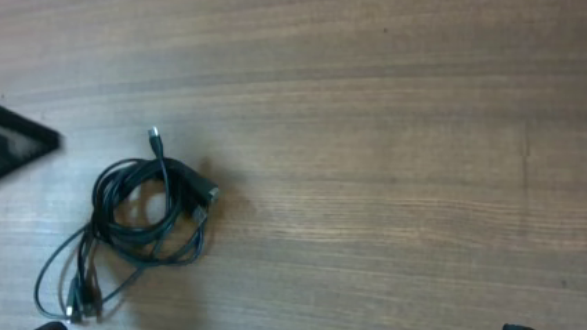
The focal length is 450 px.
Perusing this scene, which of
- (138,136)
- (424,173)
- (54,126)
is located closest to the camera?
(424,173)

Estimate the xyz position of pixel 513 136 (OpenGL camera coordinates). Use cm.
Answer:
(17.2, 2.3, -35.2)

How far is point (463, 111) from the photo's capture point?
0.371m

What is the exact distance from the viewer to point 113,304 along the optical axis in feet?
1.233

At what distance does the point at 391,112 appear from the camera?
386 mm

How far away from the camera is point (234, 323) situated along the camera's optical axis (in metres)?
0.344

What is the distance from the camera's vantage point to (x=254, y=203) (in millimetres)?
382

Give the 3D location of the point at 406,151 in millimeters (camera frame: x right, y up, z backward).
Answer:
(93, 11, -368)

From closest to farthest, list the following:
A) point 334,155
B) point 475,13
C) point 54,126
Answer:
point 334,155, point 475,13, point 54,126

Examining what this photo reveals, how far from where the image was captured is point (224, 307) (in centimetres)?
35.2

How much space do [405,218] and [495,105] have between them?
0.396 ft

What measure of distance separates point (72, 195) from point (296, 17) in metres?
0.283

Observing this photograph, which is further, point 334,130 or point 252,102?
point 252,102

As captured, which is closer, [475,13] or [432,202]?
[432,202]

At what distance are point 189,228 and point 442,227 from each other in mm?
209

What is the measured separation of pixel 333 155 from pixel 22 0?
0.483 metres

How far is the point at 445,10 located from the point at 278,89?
16.9cm

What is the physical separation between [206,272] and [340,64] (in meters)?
0.222

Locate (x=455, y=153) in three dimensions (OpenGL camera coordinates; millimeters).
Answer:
(128, 9, -357)

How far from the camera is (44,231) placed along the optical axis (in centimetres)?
42.6

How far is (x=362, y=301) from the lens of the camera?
1.074 feet

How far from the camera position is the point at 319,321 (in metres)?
0.329

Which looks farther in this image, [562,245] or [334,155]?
[334,155]
